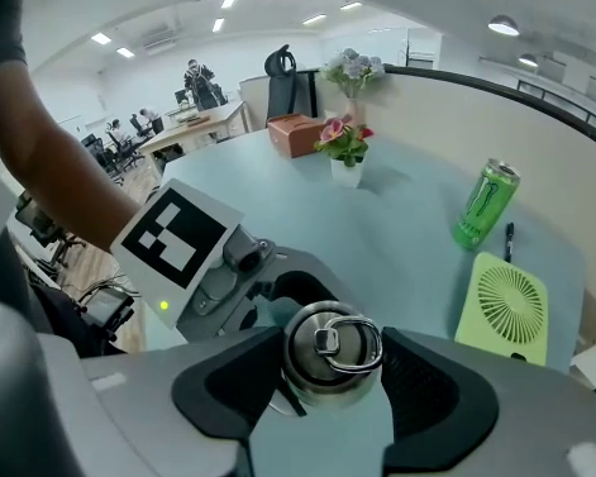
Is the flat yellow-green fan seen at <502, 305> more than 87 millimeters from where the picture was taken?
Yep.
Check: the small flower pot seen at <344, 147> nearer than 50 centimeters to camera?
Yep.
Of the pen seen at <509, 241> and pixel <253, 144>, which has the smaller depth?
pen seen at <509, 241>
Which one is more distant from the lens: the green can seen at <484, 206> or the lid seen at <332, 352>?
green can
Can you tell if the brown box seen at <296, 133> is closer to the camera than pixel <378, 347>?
Nope.
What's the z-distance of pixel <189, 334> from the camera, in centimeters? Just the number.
12.4
